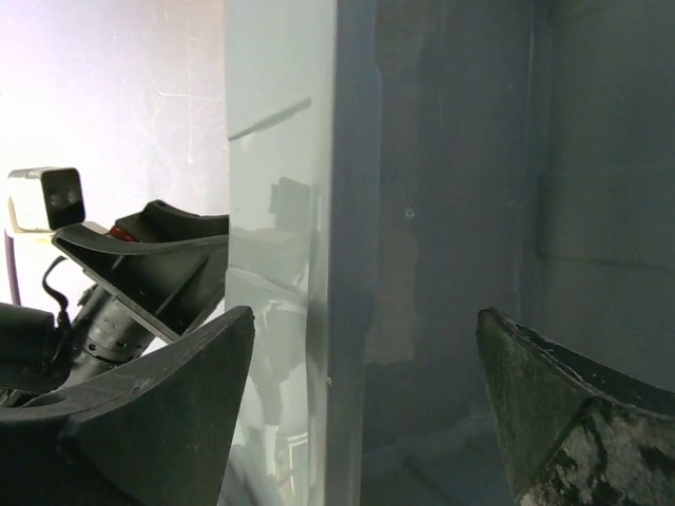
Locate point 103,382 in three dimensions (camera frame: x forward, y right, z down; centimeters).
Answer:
(8.8, -4.4, 2.4)

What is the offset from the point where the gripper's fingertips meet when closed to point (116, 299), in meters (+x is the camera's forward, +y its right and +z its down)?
(0.135, -0.142, 0.008)

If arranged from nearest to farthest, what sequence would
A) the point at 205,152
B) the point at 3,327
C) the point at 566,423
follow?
the point at 566,423 < the point at 3,327 < the point at 205,152

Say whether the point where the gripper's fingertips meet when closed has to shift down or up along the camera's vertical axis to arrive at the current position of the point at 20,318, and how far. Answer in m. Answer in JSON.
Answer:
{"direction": "down", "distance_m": 0.025}

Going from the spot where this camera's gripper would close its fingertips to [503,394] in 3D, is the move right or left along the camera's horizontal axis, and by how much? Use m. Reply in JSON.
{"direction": "right", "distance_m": 0.034}

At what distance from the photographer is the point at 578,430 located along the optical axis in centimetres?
7.5

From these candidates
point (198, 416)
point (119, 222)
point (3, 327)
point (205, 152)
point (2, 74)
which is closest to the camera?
point (198, 416)

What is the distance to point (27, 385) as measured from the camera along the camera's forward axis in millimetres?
323

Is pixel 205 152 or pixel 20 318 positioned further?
pixel 205 152

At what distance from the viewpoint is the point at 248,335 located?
143mm

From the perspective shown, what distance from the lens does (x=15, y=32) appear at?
60.4 cm

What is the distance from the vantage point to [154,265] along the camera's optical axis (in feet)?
0.95

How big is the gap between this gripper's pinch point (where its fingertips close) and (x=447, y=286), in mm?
200

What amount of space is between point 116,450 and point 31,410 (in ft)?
0.04

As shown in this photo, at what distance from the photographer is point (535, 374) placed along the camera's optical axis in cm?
9.4

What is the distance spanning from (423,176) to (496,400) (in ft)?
0.71

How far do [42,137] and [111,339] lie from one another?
455mm

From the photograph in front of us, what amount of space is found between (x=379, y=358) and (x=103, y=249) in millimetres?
186

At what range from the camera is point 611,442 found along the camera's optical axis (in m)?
0.06

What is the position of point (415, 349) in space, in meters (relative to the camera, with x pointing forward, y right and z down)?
(0.323, 0.056, 0.069)

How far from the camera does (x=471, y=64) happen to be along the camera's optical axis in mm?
330

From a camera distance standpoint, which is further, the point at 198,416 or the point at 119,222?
the point at 119,222

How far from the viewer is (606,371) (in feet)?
0.28

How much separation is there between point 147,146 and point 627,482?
2.453 ft

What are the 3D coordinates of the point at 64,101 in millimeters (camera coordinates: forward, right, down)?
(646, -372, -207)

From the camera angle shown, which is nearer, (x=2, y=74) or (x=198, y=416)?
(x=198, y=416)

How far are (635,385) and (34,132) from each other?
751 mm
